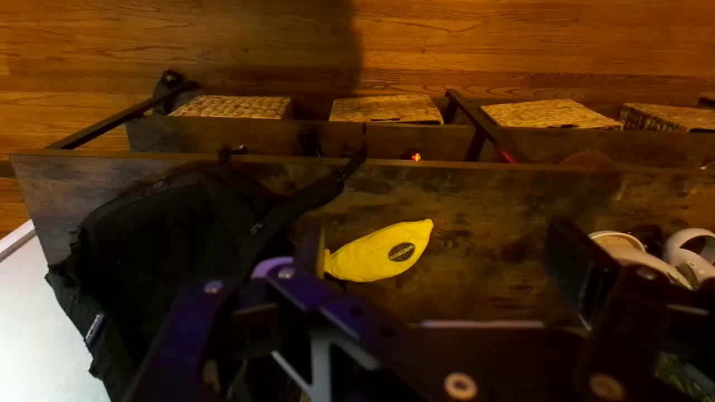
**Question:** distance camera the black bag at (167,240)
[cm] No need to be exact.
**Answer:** roughly 67 centimeters

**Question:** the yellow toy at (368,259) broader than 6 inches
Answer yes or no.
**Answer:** no

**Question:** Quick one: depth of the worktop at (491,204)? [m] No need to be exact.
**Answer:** roughly 0.73 meters

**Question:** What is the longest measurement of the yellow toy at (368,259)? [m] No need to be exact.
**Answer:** roughly 0.20 meters

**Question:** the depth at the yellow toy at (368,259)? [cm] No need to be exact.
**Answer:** roughly 73 centimeters

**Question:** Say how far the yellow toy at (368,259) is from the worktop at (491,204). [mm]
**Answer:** roughly 241 millimeters

